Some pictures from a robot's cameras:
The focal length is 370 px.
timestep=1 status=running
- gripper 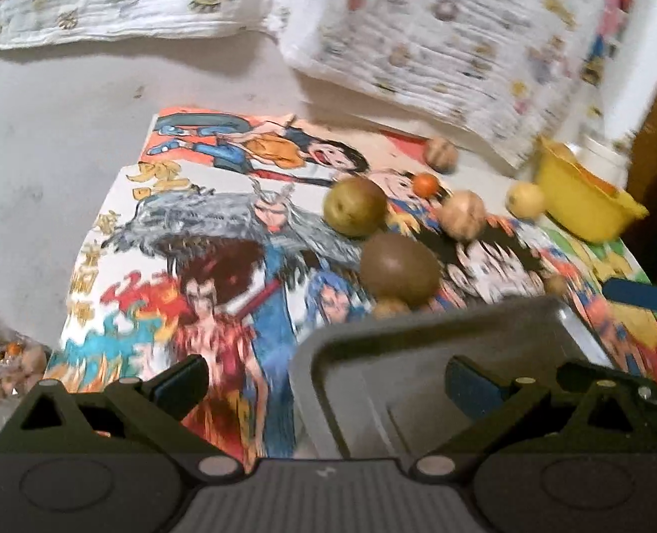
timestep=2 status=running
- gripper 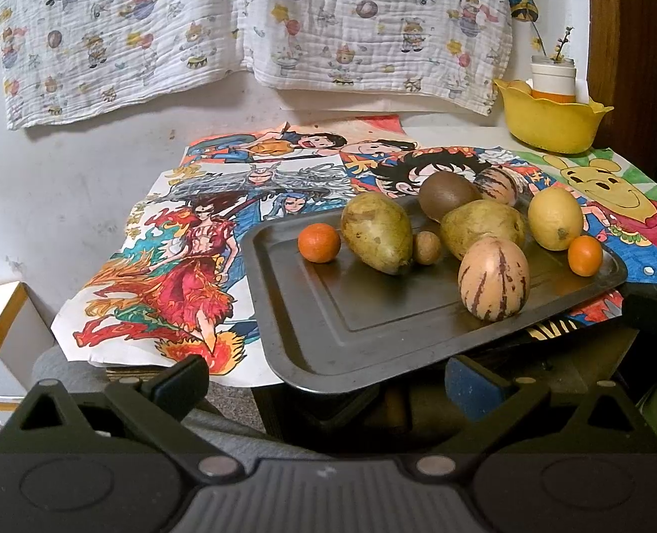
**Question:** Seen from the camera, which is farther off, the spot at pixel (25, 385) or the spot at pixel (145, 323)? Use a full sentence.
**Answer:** Of the spot at pixel (25, 385) and the spot at pixel (145, 323), the camera is farther from the spot at pixel (25, 385).

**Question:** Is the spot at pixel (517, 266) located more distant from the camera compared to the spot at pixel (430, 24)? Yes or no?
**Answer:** No.

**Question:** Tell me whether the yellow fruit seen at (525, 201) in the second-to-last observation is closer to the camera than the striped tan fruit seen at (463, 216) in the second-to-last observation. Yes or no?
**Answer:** No.

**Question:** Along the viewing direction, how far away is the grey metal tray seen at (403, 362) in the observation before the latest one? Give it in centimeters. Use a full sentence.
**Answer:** The camera depth at the grey metal tray seen at (403, 362) in the observation before the latest one is 23.1 centimetres.

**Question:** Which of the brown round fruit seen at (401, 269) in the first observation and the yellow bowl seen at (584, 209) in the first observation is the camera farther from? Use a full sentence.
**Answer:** From the camera's viewpoint, the farther of the brown round fruit seen at (401, 269) in the first observation and the yellow bowl seen at (584, 209) in the first observation is the yellow bowl.

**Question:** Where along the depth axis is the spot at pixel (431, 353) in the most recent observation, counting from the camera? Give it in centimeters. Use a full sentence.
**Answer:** The depth of the spot at pixel (431, 353) in the most recent observation is 19.7 centimetres.

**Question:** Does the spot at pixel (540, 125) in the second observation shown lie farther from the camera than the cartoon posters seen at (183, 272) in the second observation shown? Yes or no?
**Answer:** Yes.

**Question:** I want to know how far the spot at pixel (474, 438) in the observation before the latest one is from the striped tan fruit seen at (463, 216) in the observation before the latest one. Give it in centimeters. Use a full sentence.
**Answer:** The Euclidean distance from the spot at pixel (474, 438) in the observation before the latest one to the striped tan fruit seen at (463, 216) in the observation before the latest one measures 31.8 centimetres.

